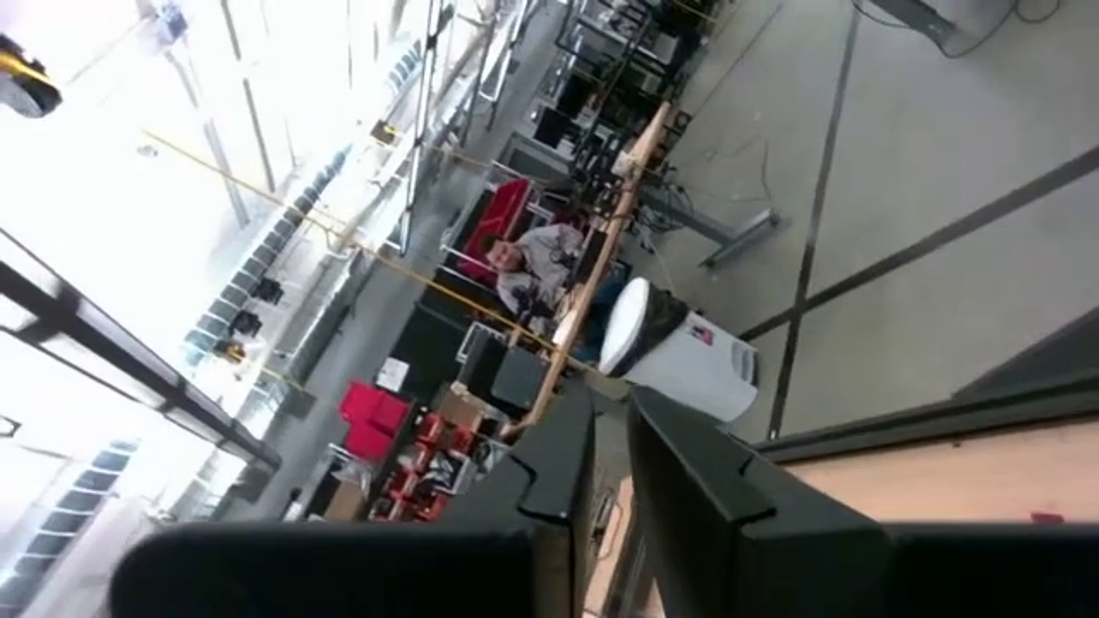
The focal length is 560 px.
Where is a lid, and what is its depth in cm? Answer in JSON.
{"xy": [627, 316], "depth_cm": 224.8}
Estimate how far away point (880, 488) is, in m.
0.399
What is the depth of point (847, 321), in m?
1.906
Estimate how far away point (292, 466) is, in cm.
439.8
